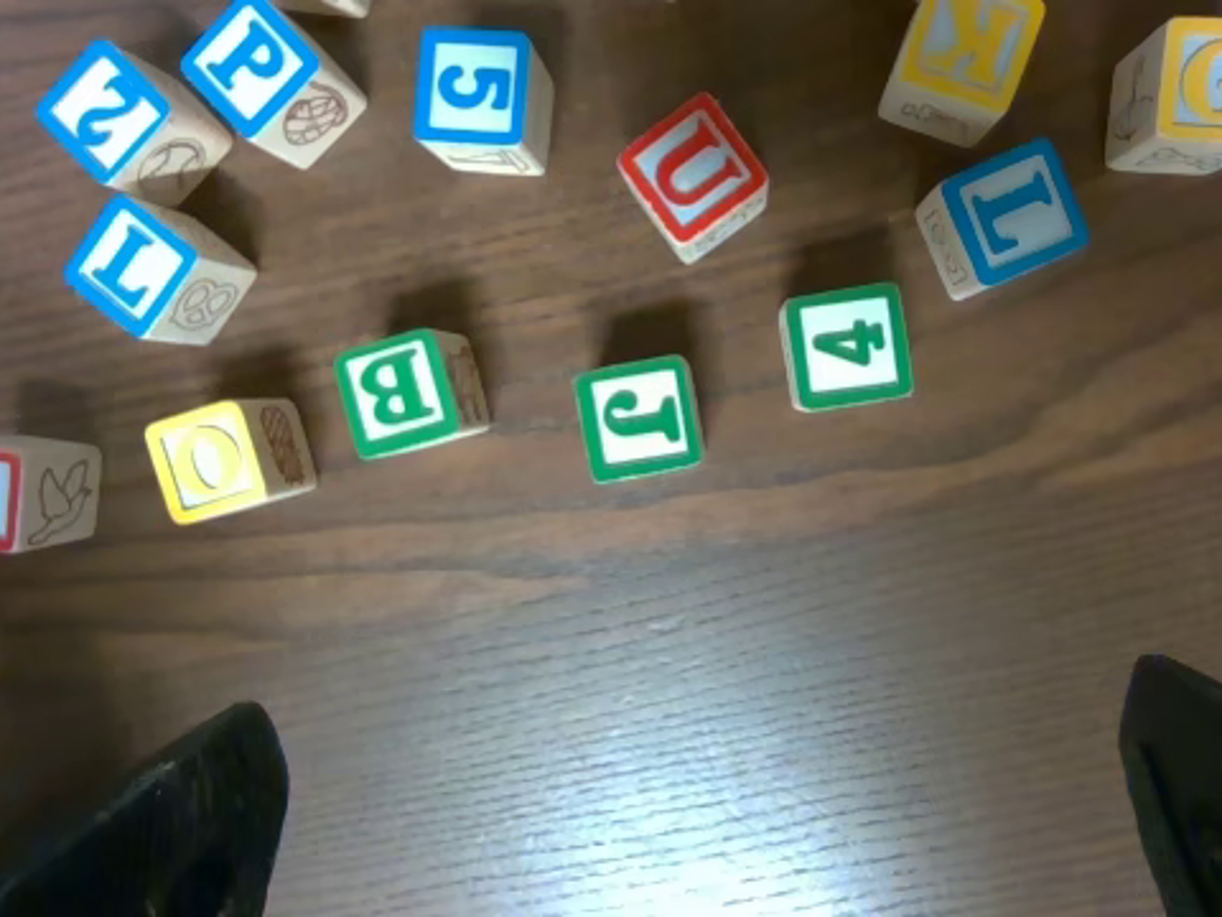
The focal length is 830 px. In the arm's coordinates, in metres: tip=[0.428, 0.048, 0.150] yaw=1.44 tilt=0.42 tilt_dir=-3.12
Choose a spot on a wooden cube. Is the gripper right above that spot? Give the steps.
Wooden cube: at (14, 485)
Going straight down, the gripper lands at: (714, 564)
Gap right in the image ≈ -0.199 m
Gap up in the image ≈ 0.024 m
Image right, in the arm's axes = (cos(yaw), sin(yaw)) = (cos(1.44), sin(1.44)) = (0.130, 0.991)
Image up, in the arm's axes = (-sin(yaw), cos(yaw)) = (-0.991, 0.130)
Move = gap right * image right + gap up * image up = -0.199 * (0.130, 0.991) + 0.024 * (-0.991, 0.130) = (-0.050, -0.194) m
Goal = tip + move = (0.428, 0.048) + (-0.050, -0.194) = (0.378, -0.146) m
Length of the move = sqrt((-0.050)^2 + (-0.194)^2) = 0.200 m
Lined up (within 0.02 m)? 0.200 >= 0.02, so no
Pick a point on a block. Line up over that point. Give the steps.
Block: at (693, 169)
Going straight down, the gripper lands at: (714, 564)
Gap right in the image ≈ -0.004 m
Gap up in the image ≈ 0.108 m
Image right, in the arm's axes = (cos(yaw), sin(yaw)) = (cos(1.44), sin(1.44)) = (0.130, 0.991)
Image up, in the arm's axes = (-sin(yaw), cos(yaw)) = (-0.991, 0.130)
Move = gap right * image right + gap up * image up = -0.004 * (0.130, 0.991) + 0.108 * (-0.991, 0.130) = (-0.108, 0.010) m
Goal = tip + move = (0.428, 0.048) + (-0.108, 0.010) = (0.320, 0.058) m
Length of the move = sqrt((-0.108)^2 + 0.010^2) = 0.108 m
Lined up already (within 0.02 m)? 0.108 >= 0.02, so no
